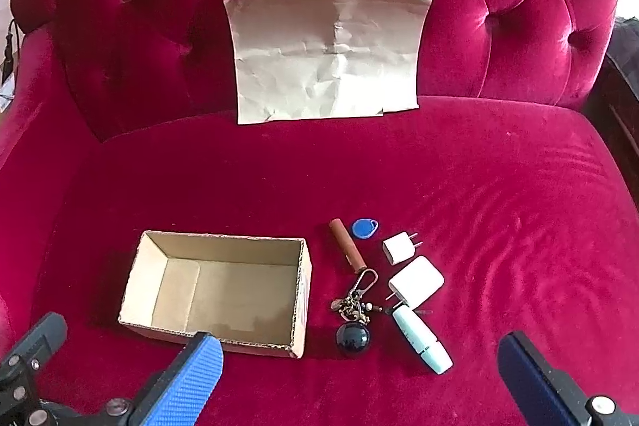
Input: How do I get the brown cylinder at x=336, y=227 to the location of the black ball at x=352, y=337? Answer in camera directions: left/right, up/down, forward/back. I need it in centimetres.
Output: 2.2 right, then 11.7 down, then 8.2 back
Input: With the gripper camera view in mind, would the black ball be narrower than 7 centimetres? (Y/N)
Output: Y
